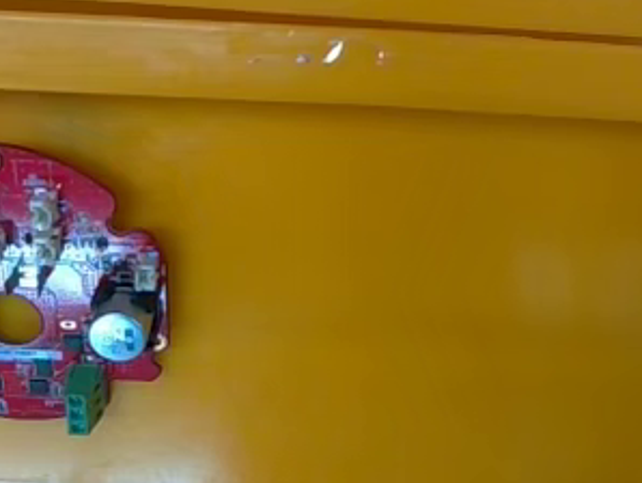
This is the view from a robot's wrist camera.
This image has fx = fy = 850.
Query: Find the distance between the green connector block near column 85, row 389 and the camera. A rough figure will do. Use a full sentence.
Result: The green connector block near column 85, row 389 appears at a camera distance of 0.24 m.
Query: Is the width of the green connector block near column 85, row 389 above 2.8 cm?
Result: no
